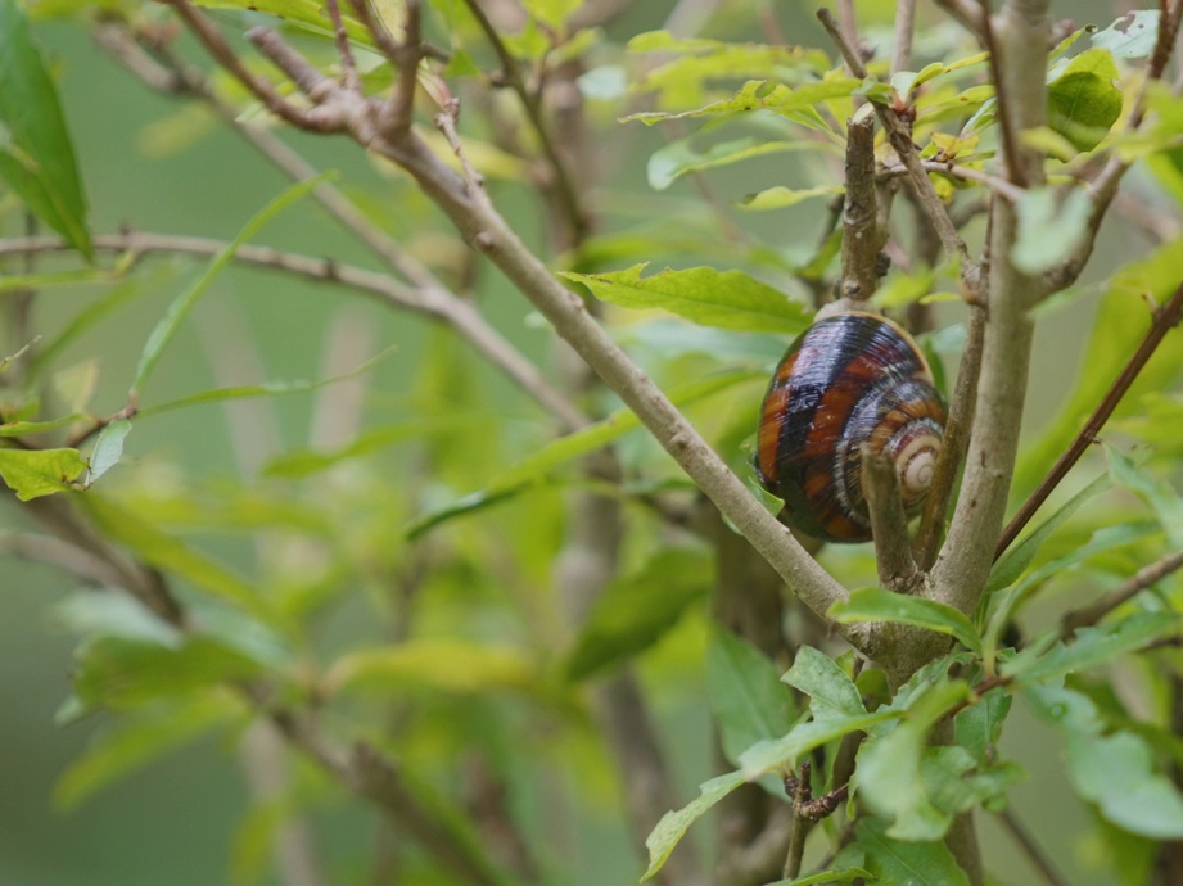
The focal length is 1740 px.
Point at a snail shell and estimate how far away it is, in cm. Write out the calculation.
Location: (847, 419)
Endpoints: (809, 533), (883, 317)
Span in the image = √((883 − 809)² + (533 − 317)²) = 228 px
True span ≈ 3.2 cm
Depth = focal length × true span / span in the image = 1740 × 3.2 / 228 = 24.4 cm
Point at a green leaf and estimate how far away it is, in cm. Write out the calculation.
Location: (568, 452)
Endpoints: (410, 527), (755, 369)
Span in the image = √((755 − 410)² + (527 − 369)²) = 379 px
True span ≈ 6.2 cm
Depth = focal length × true span / span in the image = 1740 × 6.2 / 379 = 28.5 cm
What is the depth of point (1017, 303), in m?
0.207
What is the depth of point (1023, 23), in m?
0.202
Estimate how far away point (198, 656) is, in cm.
34.7
